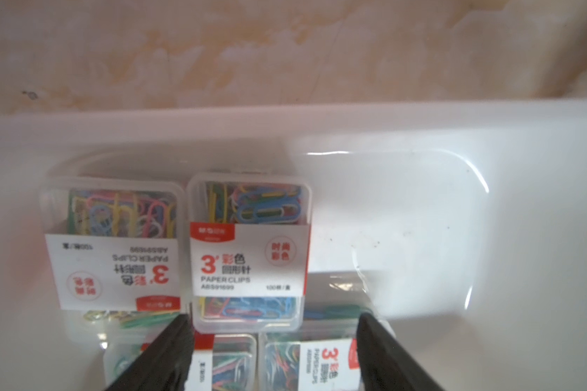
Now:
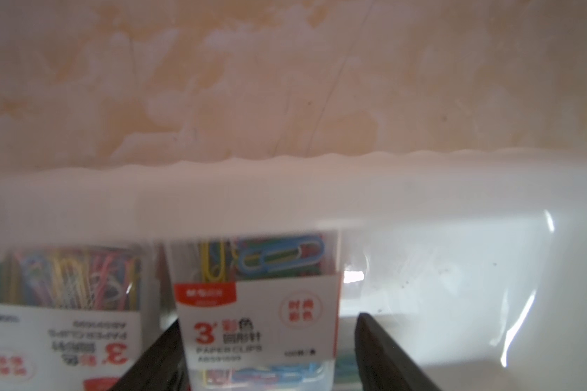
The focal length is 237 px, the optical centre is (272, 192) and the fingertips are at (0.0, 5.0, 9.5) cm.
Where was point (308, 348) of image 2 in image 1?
[285, 284]
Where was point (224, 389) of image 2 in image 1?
[218, 321]
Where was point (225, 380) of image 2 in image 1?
[219, 313]
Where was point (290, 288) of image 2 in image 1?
[273, 232]
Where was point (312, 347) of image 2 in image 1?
[287, 283]
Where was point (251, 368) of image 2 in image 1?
[241, 297]
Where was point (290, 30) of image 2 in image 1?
[282, 47]
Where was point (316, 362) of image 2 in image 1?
[290, 297]
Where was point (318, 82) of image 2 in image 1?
[302, 84]
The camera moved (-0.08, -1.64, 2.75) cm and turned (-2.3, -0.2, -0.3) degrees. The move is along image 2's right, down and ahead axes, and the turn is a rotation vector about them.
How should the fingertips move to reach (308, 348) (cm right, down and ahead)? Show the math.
Same point in image 1: (285, 284)
Lens distortion: small
With the camera's turn undone = (285, 284) rotated by (2.3, 0.2, 0.3) degrees = (285, 273)
Parallax in y = 273 - 348 = -75 px
Pixels from centre = 273 - 192 = 81 px
Depth = (focal length × move down - pixels from centre × move ahead) / parallax = (237 × (-1.64) - 81 × 2.75) / (-75) = (-388.68 - 222.75) / (-75) = -611.43 / (-75) = 8.2 cm
Right of the camera ≈ 1.3 cm
Down from the camera ≈ 5.0 cm
Offset = (right, down, depth) - fingertips = (1.3, 5.0, 8.2) - (0.0, 5.0, 9.5) = (1.3, 0.0, -1.3) cm
Is that point where the fingertips would close? yes
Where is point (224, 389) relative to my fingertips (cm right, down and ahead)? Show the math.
Same point in image 1: (218, 321)
Lens distortion: small
With the camera's turn undone = (218, 321) rotated by (2.3, 0.2, 0.3) degrees = (219, 309)
Parallax in y = 309 - 389 = -80 px
Pixels from centre = 309 - 192 = 117 px
Depth = (focal length × move down - pixels from centre × move ahead) / parallax = (237 × (-1.64) - 117 × 2.75) / (-80) = (-388.68 - 321.75) / (-80) = -710.43 / (-80) = 8.9 cm
Right of the camera ≈ -1.8 cm
Down from the camera ≈ 6.9 cm
Offset = (right, down, depth) - fingertips = (-1.8, 6.9, 8.9) - (0.0, 5.0, 9.5) = (-1.8, 1.9, -0.6) cm
Is that point where the fingertips would close? maybe
